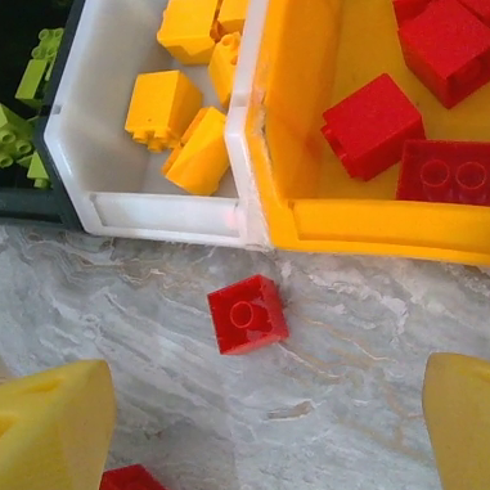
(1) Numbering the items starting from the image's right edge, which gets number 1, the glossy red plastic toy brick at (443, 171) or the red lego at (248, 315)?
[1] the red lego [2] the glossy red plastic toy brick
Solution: 2
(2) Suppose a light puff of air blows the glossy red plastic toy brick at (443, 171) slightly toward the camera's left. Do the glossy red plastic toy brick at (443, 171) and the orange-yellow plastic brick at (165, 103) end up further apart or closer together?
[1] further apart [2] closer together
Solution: 2
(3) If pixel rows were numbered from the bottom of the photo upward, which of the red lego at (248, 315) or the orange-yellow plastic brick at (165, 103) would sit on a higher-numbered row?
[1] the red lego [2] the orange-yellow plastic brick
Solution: 2
